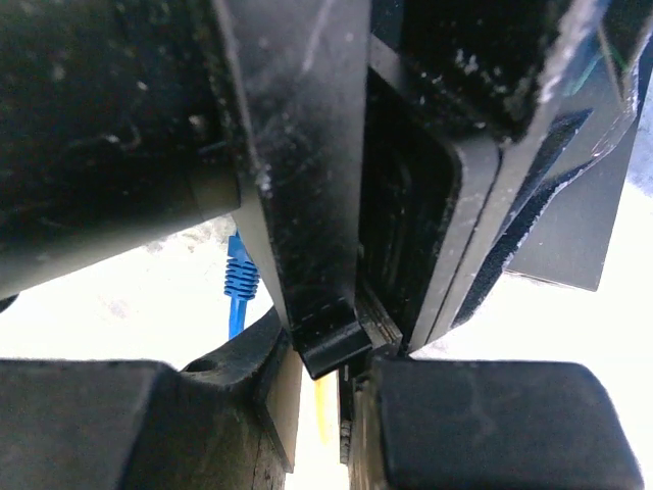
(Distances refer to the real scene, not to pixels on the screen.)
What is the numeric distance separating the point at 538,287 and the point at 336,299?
0.139m

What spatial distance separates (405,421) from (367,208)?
0.120 ft

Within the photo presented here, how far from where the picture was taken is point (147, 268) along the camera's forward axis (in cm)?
19.9

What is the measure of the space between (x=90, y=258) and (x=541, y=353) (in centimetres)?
18.1

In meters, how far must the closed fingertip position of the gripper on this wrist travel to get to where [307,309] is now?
0.088

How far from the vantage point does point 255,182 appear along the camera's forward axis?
0.112 ft

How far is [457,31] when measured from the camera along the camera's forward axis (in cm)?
3.9

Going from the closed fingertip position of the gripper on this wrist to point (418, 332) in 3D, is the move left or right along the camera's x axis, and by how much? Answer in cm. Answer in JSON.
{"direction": "right", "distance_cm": 2.0}

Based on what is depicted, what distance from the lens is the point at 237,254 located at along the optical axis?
0.577 feet

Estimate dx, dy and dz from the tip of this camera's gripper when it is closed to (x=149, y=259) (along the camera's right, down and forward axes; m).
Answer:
(-0.086, -0.010, 0.048)

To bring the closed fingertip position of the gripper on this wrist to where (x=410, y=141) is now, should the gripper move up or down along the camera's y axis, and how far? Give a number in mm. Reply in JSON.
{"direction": "up", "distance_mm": 30}

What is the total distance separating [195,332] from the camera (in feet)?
0.658

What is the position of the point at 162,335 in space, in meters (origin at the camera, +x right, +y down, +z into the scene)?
(-0.087, 0.047, 0.204)

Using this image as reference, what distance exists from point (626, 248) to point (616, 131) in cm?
9.3

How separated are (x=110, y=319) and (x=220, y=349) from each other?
0.153 m

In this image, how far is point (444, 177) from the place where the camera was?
0.043 meters

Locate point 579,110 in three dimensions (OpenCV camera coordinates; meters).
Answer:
(0.047, -0.025, 0.076)

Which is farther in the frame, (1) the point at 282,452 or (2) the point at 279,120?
(1) the point at 282,452

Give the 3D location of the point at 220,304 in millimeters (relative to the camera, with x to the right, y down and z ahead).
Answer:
(-55, 30, 195)

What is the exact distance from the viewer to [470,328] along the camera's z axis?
0.178 m

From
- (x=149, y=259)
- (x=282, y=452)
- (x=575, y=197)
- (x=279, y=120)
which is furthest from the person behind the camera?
(x=149, y=259)

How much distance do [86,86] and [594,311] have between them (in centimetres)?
19.4

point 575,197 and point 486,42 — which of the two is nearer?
point 486,42

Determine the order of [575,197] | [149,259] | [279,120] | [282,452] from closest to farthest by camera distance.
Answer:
[279,120] → [282,452] → [575,197] → [149,259]

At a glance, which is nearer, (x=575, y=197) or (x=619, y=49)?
(x=619, y=49)

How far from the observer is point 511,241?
0.087 meters

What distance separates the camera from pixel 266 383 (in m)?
0.070
